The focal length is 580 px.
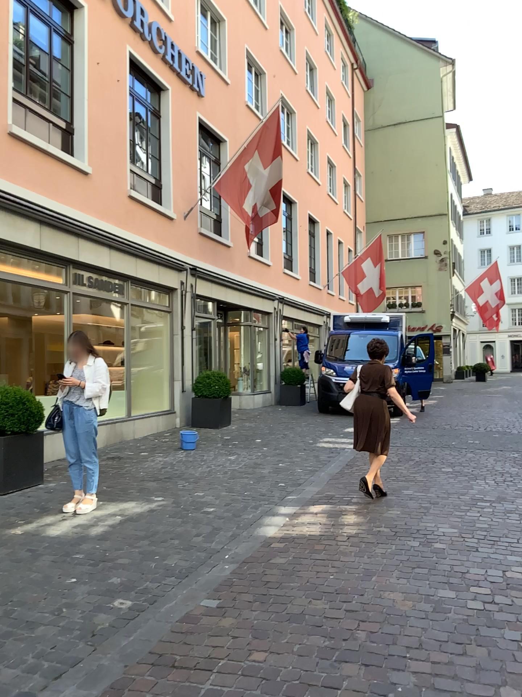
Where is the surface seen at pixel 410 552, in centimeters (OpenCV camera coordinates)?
(101, 140, 394)

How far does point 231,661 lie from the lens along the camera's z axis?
2.62 m

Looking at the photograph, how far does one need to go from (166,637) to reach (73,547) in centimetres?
159

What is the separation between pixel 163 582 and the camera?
358 centimetres

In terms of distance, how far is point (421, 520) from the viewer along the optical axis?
4676mm

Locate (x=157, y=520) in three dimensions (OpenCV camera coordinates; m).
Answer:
(-0.88, 1.46, 4.89)

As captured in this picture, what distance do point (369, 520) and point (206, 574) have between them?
1.60m

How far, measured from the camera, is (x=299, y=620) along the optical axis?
2.99 meters

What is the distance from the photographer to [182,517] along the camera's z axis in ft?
16.3

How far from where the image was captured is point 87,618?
3102mm

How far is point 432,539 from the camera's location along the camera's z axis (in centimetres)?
422

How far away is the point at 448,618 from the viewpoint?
2.98 meters

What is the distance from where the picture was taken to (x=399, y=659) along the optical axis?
2.60 meters

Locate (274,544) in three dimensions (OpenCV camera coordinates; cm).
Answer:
(9, 144, 421)
